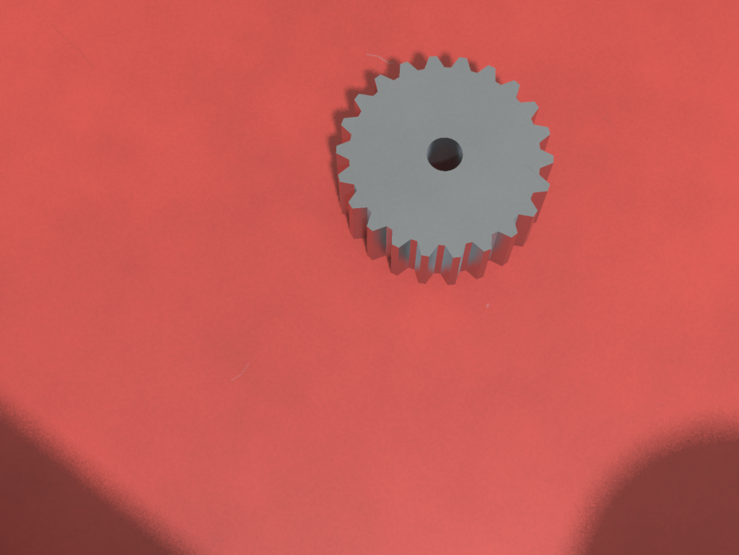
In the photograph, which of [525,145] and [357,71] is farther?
[357,71]

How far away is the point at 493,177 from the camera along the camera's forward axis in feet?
0.978

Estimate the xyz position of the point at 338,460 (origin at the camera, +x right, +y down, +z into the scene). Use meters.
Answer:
(-0.007, 0.044, 0.301)

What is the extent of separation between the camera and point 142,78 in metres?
0.331

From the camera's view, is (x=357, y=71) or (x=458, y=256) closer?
(x=458, y=256)

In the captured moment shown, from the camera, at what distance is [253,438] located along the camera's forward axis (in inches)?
11.91

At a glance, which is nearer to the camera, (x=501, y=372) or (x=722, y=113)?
(x=501, y=372)

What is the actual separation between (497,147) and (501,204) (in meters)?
0.015

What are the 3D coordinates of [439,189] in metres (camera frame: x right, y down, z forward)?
(0.017, -0.021, 0.297)

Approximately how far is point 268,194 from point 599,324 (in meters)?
0.090

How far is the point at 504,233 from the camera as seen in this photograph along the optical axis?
0.294 metres

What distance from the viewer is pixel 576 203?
1.050 ft

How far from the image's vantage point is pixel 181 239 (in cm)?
31.7

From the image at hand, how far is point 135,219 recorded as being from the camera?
12.56 inches

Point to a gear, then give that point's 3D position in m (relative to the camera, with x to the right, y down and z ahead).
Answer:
(445,137), at (0.018, -0.034, 0.301)

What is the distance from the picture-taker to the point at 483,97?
0.304m

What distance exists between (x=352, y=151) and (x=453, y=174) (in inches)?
0.98
